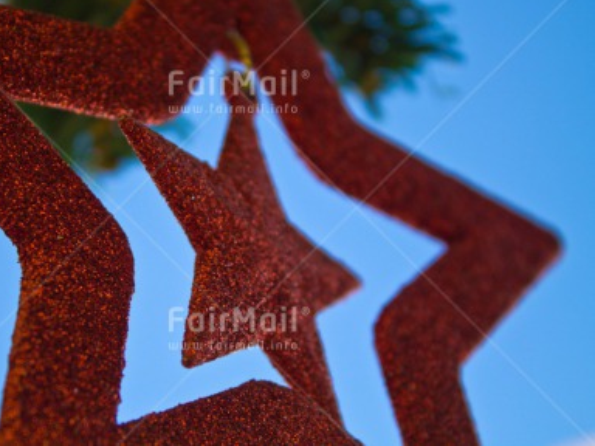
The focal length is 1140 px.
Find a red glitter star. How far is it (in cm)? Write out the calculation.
Position in the image: (245, 256)
Opposite edges: (127, 120), (335, 417)
Apparent size = √((335 - 127)² + (417 - 120)²) = 363 px
Actual size ≈ 5.0 cm
Depth = focal length · actual size / apparent size = 1140 · 5.0 / 363 = 15.7 cm
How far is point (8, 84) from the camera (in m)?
0.153
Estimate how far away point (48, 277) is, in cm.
14.0
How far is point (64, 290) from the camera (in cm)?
14.0
